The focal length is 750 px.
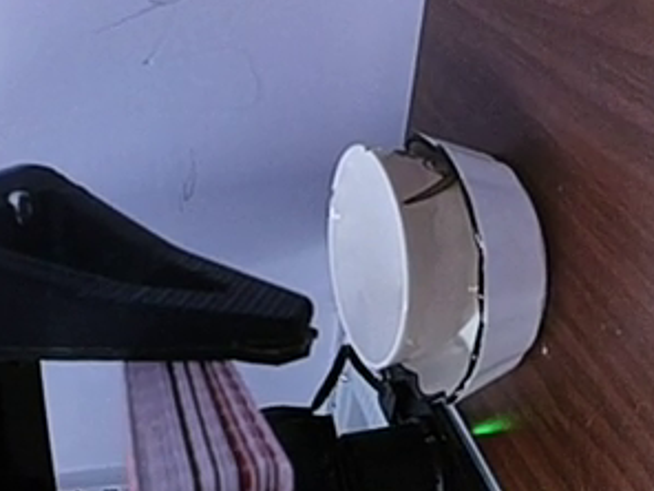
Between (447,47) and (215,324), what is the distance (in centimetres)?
35.8

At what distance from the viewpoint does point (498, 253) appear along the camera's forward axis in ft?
1.106

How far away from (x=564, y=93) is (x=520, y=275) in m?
0.087

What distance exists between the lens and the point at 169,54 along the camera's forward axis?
0.499 m

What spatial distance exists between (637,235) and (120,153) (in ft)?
1.230

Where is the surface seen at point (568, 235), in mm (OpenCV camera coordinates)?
(113, -5, 337)

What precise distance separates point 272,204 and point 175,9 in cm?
17.5

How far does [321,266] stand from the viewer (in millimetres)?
631

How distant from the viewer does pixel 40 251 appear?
0.492 feet

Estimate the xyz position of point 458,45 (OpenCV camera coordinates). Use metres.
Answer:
(0.077, -0.117, 0.425)

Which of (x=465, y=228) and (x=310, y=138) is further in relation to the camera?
(x=310, y=138)

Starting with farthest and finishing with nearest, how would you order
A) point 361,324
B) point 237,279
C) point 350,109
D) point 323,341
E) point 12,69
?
point 323,341
point 350,109
point 12,69
point 361,324
point 237,279

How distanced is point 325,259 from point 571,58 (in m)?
0.340

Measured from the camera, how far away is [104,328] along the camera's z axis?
11.6 centimetres

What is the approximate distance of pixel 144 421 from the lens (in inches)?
3.90

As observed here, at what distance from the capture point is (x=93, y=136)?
1.704 ft

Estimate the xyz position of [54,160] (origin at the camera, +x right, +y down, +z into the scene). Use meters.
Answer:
(-0.199, -0.063, 0.521)

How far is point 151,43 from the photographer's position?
0.492 m

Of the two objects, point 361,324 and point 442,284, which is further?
point 361,324

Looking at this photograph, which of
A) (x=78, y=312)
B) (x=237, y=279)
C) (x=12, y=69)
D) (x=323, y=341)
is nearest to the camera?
(x=78, y=312)

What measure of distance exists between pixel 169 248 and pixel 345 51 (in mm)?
403

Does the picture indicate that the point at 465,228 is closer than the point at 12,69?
Yes

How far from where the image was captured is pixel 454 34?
0.427 metres
